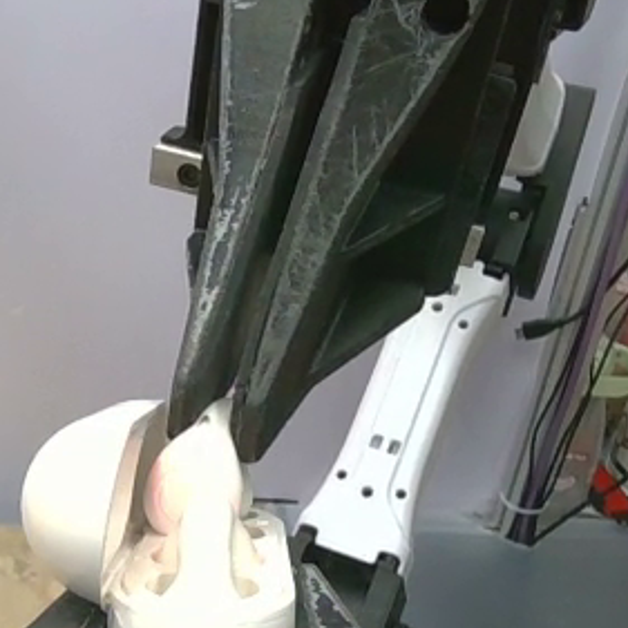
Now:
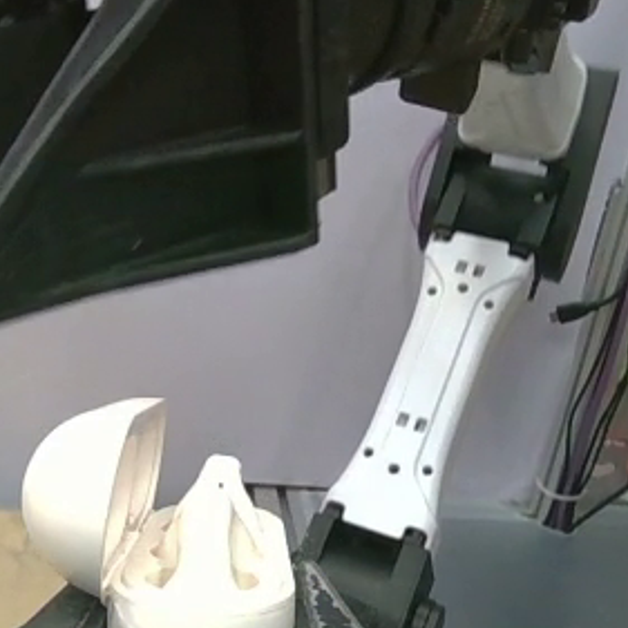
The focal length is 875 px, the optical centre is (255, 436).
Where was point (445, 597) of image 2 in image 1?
[416, 621]
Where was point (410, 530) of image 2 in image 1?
[383, 555]
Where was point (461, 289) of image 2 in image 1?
[436, 308]
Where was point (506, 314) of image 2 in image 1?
[480, 333]
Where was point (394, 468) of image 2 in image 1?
[367, 491]
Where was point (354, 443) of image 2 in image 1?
[326, 465]
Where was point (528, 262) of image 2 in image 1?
[503, 281]
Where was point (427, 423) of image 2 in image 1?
[401, 445]
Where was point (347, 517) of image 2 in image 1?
[320, 541]
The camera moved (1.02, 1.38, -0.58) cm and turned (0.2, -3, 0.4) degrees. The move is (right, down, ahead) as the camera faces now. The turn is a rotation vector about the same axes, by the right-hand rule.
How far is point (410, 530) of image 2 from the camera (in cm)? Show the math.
In image 1: (383, 555)
Lens distortion: small
Without the rotation = (383, 555) rotated by (-0.2, 3, -0.4) degrees = (431, 558)
Parallax in y = 558 - 530 = 28 px
Pixels from centre = 558 - 436 = 122 px
Depth = (focal length * move down - pixels from centre * move ahead) / parallax = (875 * 1.38 - 122 * (-0.58)) / 28 = (1207.5 - (-70.76)) / 28 = 1278.26 / 28 = 45.7 cm
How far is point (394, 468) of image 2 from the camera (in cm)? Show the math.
In image 1: (367, 491)
Lens distortion: small
Without the rotation = (367, 491) rotated by (-0.2, 3, -0.4) degrees = (414, 494)
Parallax in y = 494 - 468 = 26 px
Pixels from centre = 494 - 436 = 58 px
Depth = (focal length * move down - pixels from centre * move ahead) / parallax = (875 * 1.38 - 58 * (-0.58)) / 26 = (1207.5 - (-33.64)) / 26 = 1241.14 / 26 = 47.7 cm
